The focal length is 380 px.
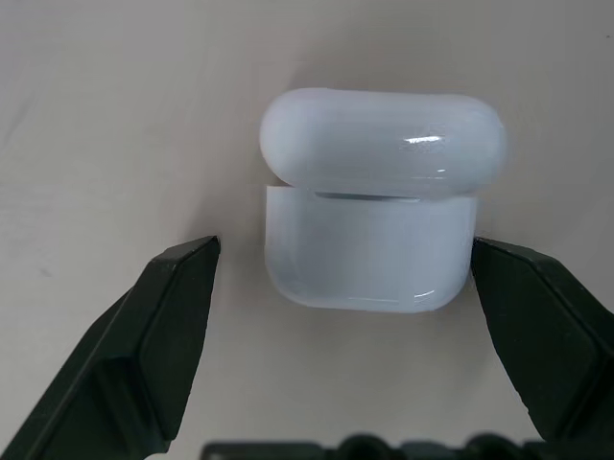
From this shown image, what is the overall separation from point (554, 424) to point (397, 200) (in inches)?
1.98

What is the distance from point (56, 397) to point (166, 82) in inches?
2.95

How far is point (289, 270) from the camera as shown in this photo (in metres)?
0.089

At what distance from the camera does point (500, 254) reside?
83 mm

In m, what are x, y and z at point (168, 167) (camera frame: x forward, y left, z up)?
(0.100, 0.037, 0.017)

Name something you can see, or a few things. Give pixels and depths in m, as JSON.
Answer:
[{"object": "white case", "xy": [376, 207], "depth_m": 0.080}]

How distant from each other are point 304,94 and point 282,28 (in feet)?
0.095

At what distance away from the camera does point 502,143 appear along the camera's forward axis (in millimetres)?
78

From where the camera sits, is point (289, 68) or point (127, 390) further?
point (289, 68)

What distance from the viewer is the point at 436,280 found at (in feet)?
0.283

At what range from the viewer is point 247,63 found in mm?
94

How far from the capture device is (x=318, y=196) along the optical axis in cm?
8.1

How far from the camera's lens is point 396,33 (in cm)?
9.2

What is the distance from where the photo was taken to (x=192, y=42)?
0.094 m

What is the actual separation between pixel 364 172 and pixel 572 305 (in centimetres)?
4.4

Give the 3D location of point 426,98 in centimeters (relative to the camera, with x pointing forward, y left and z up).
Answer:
(7.5, -2.4, 2.7)
